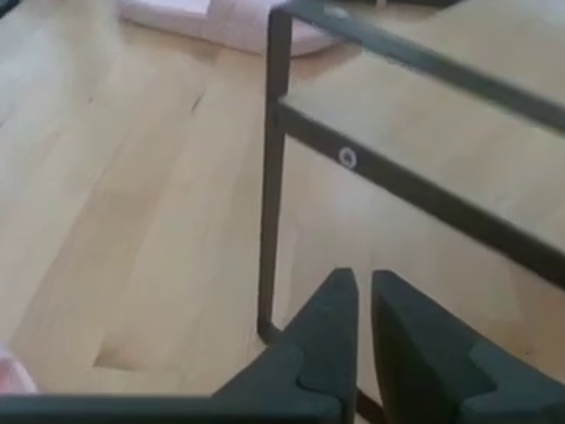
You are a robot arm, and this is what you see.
Give me the depth of the spot at column 480, row 235. Roughly is fine. Spell it out. Answer: fifteen centimetres
In three-dimensional space, how far apart are the spot at column 177, row 364 and the spot at column 557, row 51? Roughly is fine. Spell it out. Answer: twenty-four centimetres
From the camera's viewpoint, is the spot at column 184, row 78 closer in than the spot at column 370, row 223? Write 1 for yes and 0 for no. Answer: 0
The spot at column 370, row 223 to the spot at column 184, row 78, how far? Roughly is fine. Spell it out. Answer: twenty-three centimetres
Along the optical axis, what's the offset from the spot at column 557, row 51 to the spot at column 255, row 252? Roughly is fine. Spell it out. Answer: nine centimetres
If I'm looking through this camera, how far away is the spot at column 247, row 169? Roughly is fine. Spell it out. Answer: thirty-nine centimetres
